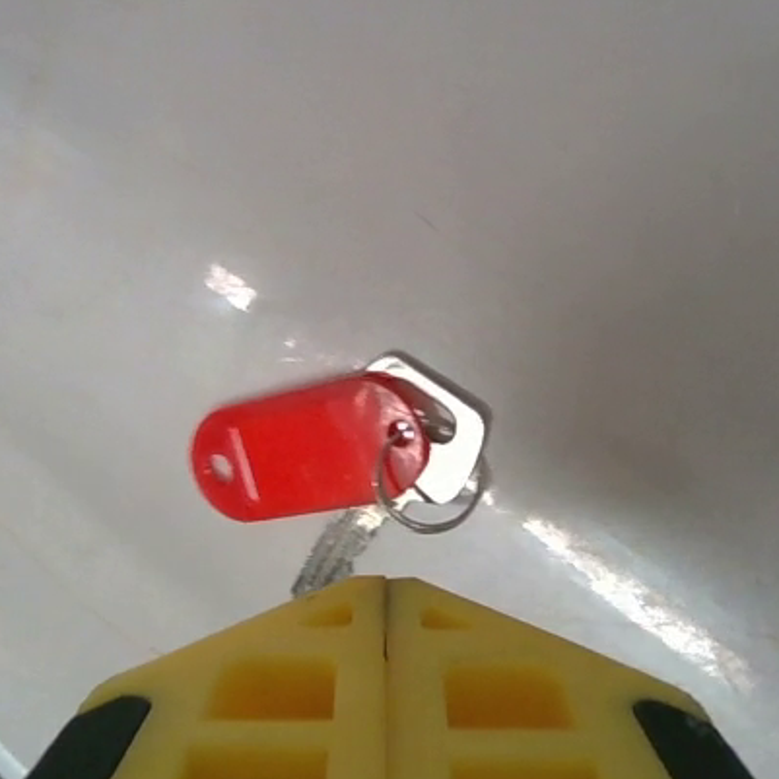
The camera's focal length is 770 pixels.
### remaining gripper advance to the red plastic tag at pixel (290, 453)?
4 cm forward.

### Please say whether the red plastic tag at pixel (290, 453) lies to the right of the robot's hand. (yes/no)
No

